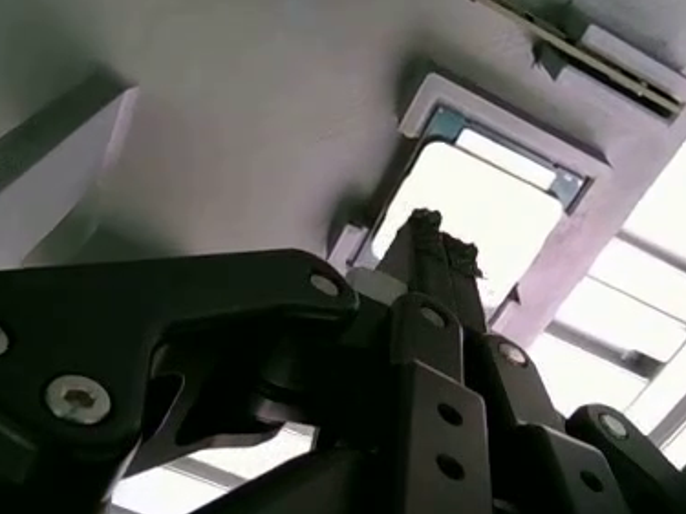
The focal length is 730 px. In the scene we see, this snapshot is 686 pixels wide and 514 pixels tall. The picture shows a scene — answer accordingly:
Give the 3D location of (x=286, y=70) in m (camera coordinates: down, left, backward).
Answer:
(-0.050, 0.015, -0.200)

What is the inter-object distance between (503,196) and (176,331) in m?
0.125

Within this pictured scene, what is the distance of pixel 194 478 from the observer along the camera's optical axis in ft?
0.925

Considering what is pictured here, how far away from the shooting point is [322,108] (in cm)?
20.5

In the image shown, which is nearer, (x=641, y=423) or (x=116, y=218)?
(x=116, y=218)

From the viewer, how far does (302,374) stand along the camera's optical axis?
11.0 cm

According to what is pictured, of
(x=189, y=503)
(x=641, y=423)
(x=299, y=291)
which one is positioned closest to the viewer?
(x=299, y=291)

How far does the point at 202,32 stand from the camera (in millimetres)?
197

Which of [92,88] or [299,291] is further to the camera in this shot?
[92,88]

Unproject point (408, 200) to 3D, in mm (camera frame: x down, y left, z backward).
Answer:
(-15, -18, -199)

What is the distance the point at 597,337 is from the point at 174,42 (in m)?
0.161

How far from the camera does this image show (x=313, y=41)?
0.644 ft

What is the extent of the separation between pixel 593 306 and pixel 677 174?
0.050 m

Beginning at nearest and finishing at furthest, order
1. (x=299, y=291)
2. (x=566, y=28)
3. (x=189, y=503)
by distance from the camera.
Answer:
(x=299, y=291)
(x=566, y=28)
(x=189, y=503)

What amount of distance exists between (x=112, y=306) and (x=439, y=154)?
121 mm

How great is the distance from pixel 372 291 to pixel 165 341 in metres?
0.050

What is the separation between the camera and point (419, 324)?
0.115m

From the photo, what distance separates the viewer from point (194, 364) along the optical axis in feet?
0.325

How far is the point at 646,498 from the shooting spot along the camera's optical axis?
0.332 feet

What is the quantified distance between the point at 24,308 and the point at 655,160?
17.7cm

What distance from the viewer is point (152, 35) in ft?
0.652

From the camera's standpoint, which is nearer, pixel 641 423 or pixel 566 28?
pixel 566 28

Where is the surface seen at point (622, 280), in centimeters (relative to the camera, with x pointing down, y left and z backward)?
(0.8, -9.0, -23.0)
